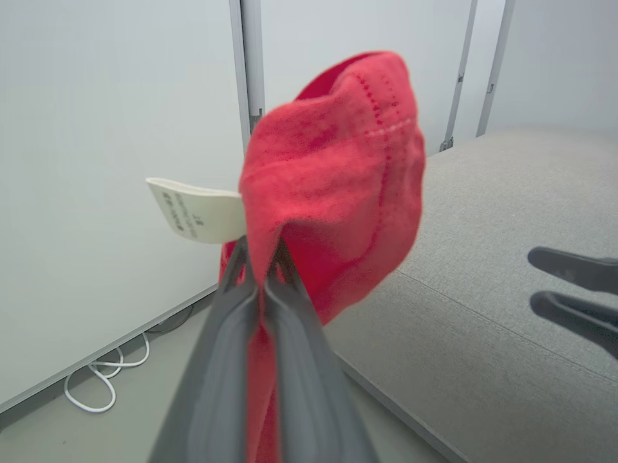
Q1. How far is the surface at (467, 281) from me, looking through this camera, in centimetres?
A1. 43.3 centimetres

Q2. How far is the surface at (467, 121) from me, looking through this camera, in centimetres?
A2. 147.2 centimetres

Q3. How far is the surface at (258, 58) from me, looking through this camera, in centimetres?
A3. 67.7 centimetres

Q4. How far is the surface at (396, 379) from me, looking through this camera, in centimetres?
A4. 50.6 centimetres

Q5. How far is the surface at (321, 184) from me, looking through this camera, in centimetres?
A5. 7.9 centimetres

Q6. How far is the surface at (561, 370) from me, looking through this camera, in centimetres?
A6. 35.0 centimetres

